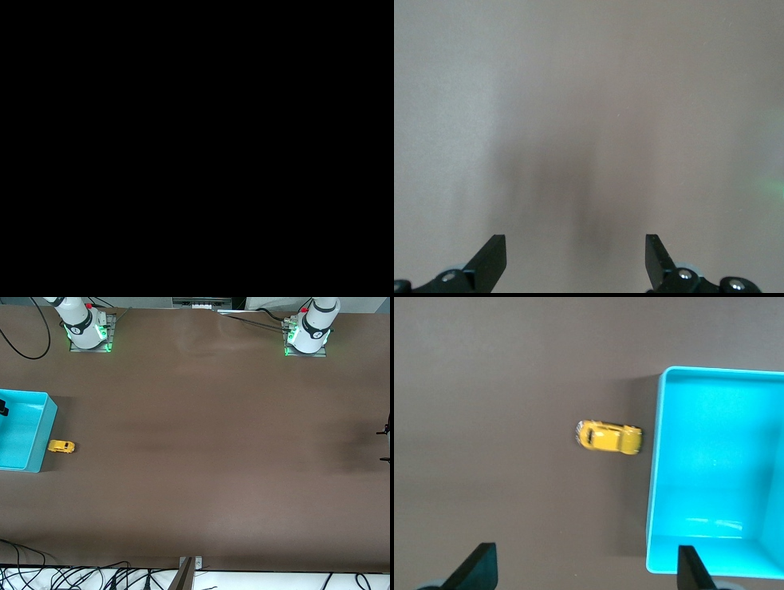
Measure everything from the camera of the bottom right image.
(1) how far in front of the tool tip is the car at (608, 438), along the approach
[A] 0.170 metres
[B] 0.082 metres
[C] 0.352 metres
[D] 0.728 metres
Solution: [C] 0.352 metres
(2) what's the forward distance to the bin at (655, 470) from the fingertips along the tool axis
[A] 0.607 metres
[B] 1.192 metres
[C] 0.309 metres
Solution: [C] 0.309 metres
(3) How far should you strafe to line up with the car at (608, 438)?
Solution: 0.012 metres to the right.
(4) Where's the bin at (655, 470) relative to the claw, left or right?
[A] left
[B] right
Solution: [B] right
